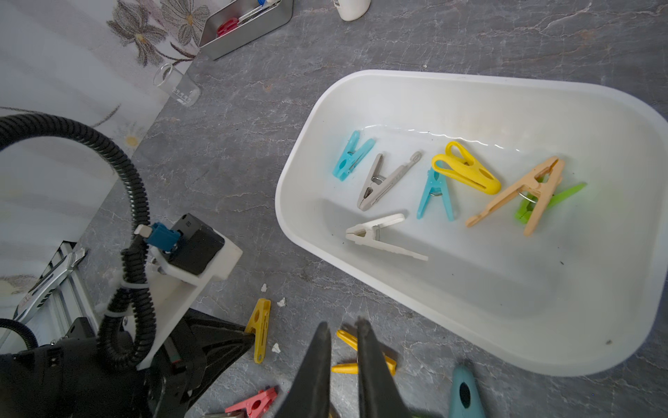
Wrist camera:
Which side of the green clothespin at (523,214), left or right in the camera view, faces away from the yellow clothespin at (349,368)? right
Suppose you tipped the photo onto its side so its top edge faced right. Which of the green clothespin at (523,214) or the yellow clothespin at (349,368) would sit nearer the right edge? the green clothespin
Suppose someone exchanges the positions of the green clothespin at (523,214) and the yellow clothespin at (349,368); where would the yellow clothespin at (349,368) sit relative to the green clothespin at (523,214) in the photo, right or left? right
